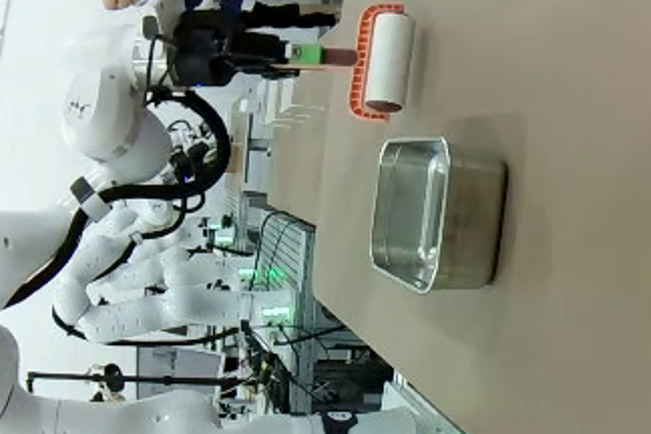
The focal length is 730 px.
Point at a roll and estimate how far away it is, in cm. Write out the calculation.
Position in the image: (394, 27)
Opposite edges: (382, 112), (395, 12)
Size in pixels = √((395 − 382)² + (112 − 12)²) = 101 px
True size ≈ 11.1 cm
Depth = focal length × true size ÷ size in pixels = 730 × 11.1 ÷ 101 = 80.2 cm
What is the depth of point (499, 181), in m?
0.573
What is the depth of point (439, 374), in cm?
68.5
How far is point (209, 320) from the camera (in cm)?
218.4
